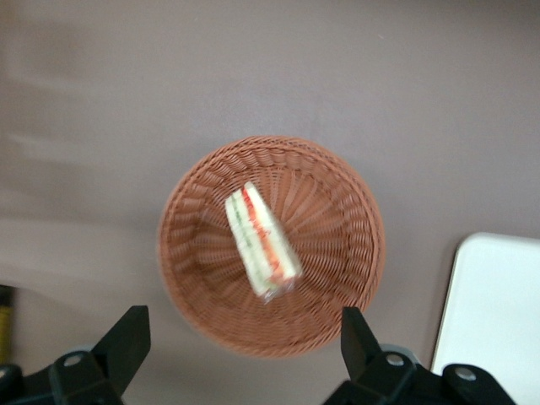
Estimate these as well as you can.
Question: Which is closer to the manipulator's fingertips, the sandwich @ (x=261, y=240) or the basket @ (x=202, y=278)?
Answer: The sandwich

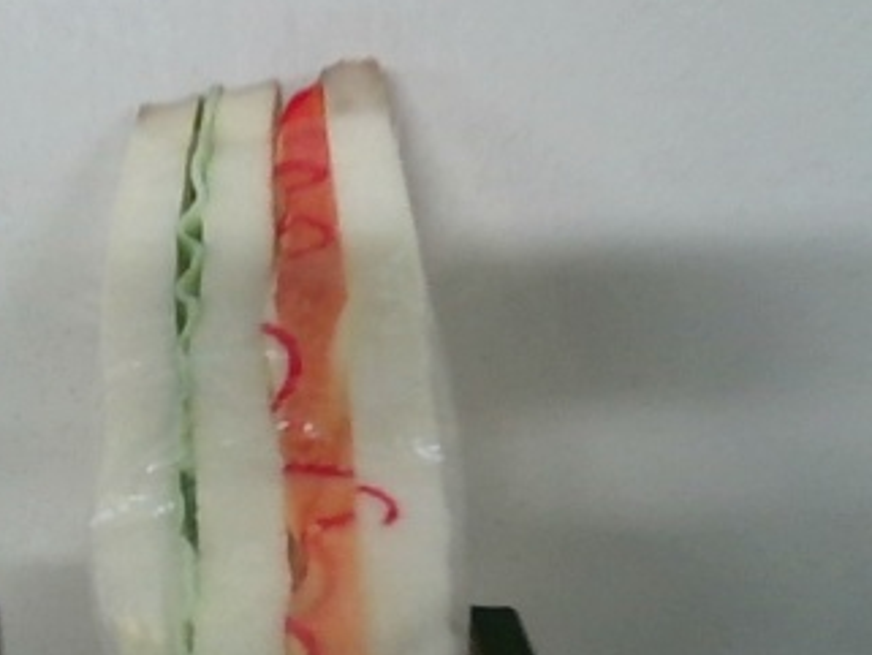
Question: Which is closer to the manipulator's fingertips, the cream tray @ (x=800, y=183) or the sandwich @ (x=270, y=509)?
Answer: The sandwich

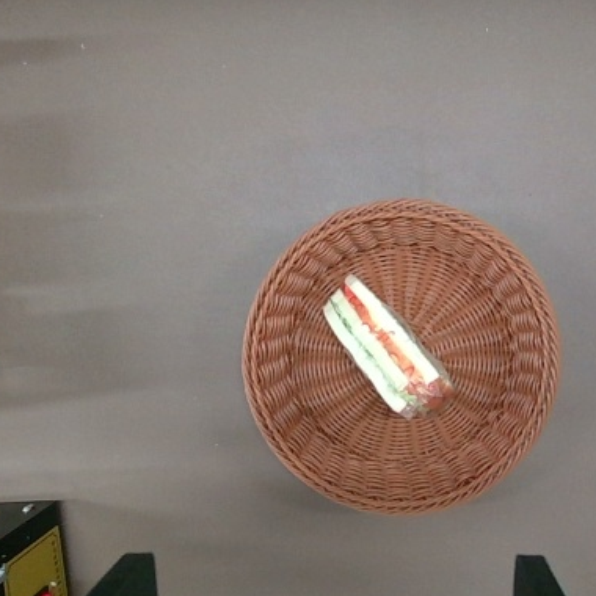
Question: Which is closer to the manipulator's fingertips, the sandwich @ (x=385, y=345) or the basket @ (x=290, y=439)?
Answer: The sandwich

